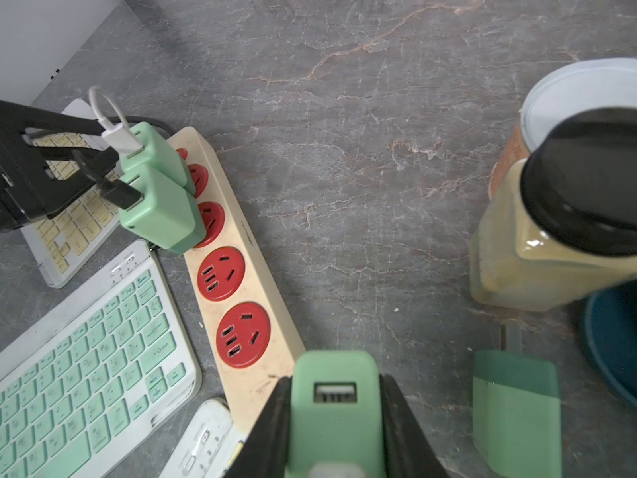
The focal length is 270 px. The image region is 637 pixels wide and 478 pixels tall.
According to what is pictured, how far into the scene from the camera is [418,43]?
257mm

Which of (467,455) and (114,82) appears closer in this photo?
(467,455)

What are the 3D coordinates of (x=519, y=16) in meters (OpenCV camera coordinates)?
(0.185, -0.190, 0.232)

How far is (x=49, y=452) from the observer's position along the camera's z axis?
0.210m

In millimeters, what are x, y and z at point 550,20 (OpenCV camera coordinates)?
(205, -179, 221)

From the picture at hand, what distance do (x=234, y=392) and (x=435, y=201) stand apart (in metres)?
0.179

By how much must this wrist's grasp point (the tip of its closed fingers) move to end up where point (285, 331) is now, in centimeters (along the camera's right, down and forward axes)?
(-2.7, 0.3, 7.4)

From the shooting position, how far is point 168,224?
173 mm

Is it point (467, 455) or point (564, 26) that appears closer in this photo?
point (467, 455)

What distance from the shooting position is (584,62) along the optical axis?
130 millimetres

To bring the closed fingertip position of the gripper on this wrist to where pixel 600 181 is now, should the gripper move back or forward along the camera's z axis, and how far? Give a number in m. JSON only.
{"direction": "back", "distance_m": 0.025}

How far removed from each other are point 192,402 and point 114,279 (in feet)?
0.439

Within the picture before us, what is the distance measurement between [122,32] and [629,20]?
649 mm

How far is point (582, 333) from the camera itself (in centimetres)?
13.0

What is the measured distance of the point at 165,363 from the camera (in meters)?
0.210

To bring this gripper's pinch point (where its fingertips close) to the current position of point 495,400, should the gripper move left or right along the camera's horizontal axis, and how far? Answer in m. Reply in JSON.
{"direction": "right", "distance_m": 0.070}

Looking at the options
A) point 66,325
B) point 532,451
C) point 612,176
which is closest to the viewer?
point 612,176

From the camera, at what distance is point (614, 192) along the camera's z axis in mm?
68

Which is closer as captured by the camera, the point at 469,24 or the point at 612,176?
the point at 612,176

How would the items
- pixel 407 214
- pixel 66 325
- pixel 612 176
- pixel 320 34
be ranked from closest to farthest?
pixel 612 176 → pixel 407 214 → pixel 66 325 → pixel 320 34

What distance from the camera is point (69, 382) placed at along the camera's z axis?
0.228 metres

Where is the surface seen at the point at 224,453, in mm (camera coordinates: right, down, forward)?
(-58, 125, 172)

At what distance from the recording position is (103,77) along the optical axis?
16.46 inches

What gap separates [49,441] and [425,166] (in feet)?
1.135

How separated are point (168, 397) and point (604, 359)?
0.264 metres

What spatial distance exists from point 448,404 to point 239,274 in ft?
0.484

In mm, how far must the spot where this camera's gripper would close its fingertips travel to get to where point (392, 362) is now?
83
